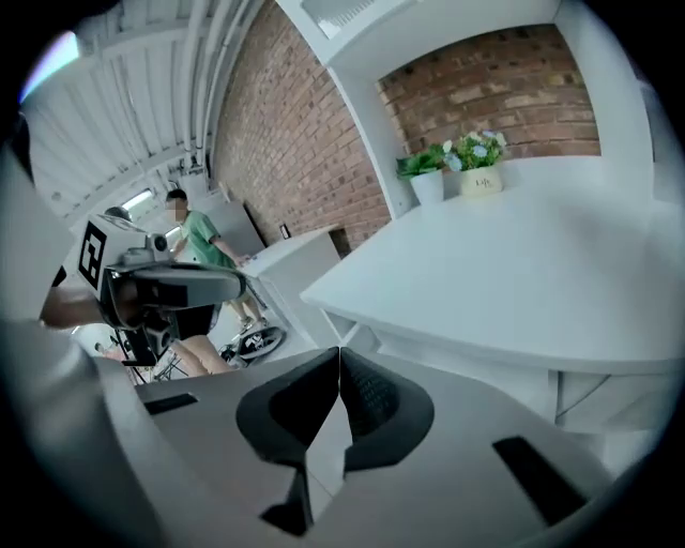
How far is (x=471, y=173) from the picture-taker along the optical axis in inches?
13.22

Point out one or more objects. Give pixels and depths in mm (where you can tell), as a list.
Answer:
- white desk (515, 268)
- potted plants (428, 172): 391 mm

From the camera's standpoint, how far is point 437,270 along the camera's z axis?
17.4 centimetres

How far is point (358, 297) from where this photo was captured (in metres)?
0.196

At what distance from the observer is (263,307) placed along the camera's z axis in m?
2.022

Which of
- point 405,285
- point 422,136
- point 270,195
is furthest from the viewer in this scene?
point 270,195

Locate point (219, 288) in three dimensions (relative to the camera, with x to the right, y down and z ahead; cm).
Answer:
(-10.6, 1.4, 12.2)

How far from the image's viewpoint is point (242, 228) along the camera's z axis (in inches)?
75.65

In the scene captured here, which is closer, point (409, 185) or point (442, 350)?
point (442, 350)

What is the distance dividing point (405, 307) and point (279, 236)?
6.111 ft

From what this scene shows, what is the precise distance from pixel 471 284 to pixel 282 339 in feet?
5.003

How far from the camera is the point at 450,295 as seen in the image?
133 millimetres

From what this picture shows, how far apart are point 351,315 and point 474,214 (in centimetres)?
31.7

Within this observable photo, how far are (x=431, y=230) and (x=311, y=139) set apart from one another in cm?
92.9

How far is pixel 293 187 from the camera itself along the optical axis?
1145 millimetres

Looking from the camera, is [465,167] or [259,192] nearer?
[465,167]

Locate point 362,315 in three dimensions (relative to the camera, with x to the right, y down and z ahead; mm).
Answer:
(22, 46, 169)

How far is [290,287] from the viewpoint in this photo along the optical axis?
863 millimetres
